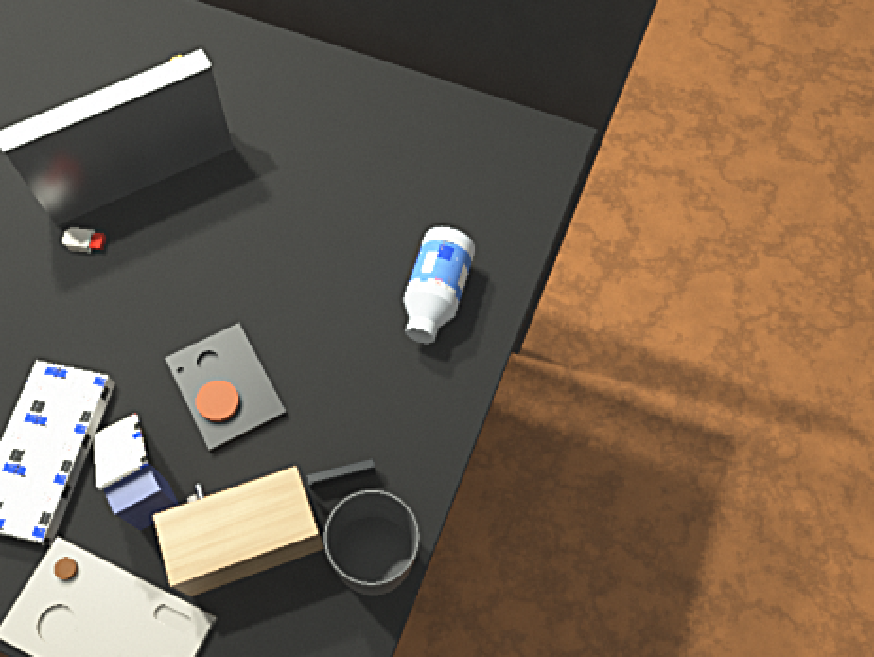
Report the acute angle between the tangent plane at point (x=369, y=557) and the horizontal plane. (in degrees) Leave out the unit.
0

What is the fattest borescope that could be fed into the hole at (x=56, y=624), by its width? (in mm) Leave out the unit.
33

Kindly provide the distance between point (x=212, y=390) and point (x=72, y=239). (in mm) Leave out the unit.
243

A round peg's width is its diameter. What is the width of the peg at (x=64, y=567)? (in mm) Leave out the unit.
20

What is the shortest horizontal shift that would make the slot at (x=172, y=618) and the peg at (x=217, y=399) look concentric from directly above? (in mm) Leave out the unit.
205

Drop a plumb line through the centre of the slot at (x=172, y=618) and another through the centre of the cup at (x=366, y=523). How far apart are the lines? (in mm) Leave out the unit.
185

